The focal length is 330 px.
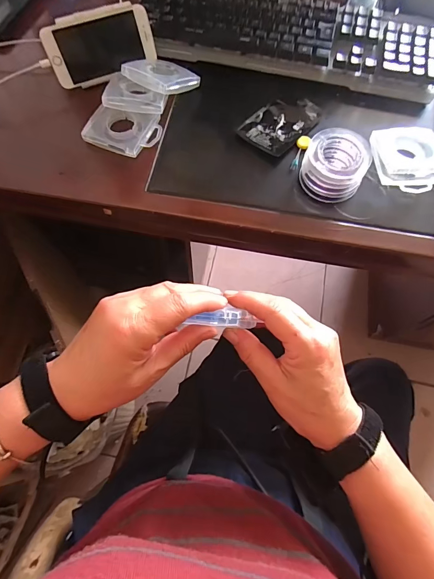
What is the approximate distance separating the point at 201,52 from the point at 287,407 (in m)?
0.474

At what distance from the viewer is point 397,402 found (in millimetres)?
575

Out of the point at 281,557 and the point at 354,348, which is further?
the point at 354,348

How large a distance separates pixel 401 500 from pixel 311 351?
13.7 centimetres

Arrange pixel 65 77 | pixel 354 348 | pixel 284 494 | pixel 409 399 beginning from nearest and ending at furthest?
pixel 284 494 → pixel 65 77 → pixel 409 399 → pixel 354 348

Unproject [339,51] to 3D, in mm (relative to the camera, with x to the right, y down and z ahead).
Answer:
(163, -318, 441)

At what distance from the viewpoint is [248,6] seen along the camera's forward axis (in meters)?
0.472

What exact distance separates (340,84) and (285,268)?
2.547 feet

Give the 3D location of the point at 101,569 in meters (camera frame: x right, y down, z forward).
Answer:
(-0.067, 0.162, 0.194)

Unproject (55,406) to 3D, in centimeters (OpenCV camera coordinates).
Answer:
(-11.7, 8.4, 23.9)

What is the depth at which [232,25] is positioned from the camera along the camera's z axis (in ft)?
1.505

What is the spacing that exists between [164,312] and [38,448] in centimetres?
14.5

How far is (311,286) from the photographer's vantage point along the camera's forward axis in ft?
3.863

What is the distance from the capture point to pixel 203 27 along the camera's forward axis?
0.458m

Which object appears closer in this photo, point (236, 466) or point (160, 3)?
point (236, 466)

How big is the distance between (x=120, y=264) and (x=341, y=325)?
76.3 centimetres

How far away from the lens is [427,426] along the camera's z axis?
102.6 cm

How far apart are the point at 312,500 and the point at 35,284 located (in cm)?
45.8

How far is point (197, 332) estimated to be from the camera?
264mm

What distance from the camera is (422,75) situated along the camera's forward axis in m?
0.428

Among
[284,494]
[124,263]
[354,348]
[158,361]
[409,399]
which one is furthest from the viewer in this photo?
[354,348]

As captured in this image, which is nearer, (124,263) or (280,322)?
(280,322)

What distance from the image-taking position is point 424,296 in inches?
35.11
